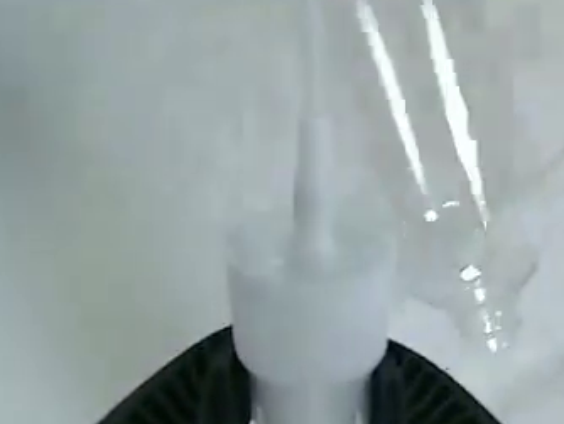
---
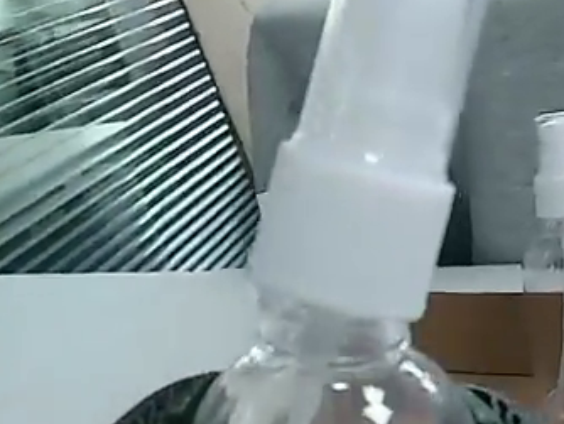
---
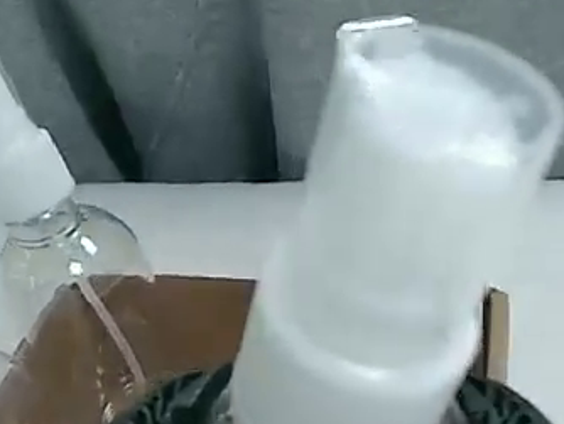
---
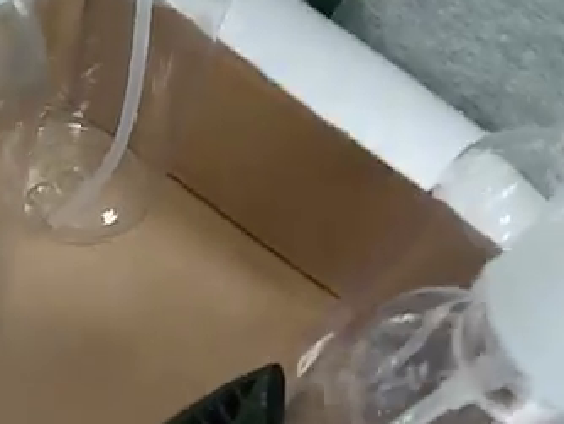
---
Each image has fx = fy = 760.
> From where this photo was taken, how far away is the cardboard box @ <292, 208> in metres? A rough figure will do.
Roughly 0.24 meters.
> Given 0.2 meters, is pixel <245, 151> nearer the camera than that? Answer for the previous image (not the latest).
No.
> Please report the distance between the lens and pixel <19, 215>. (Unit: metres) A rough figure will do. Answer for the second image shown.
Roughly 1.06 meters.
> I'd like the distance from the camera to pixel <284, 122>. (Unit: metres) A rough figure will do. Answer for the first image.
Roughly 0.21 meters.
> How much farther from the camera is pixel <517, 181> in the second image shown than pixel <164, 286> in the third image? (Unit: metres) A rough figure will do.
0.26 meters.
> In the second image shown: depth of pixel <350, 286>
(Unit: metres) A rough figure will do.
Roughly 0.09 meters.
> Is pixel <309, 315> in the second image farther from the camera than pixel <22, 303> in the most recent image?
No.
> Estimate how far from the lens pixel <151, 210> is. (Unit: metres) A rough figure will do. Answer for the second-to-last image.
Roughly 0.41 meters.
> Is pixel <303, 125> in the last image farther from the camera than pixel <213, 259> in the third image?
No.
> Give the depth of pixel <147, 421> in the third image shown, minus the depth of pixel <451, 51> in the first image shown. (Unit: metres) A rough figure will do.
-0.09 meters.
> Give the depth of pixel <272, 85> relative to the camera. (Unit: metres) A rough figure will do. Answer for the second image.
Roughly 0.59 meters.
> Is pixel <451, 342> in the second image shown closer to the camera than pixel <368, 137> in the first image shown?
No.
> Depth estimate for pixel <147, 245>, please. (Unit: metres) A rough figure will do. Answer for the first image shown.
Roughly 0.22 meters.
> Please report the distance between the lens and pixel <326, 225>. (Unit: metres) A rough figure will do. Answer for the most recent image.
Roughly 0.23 meters.
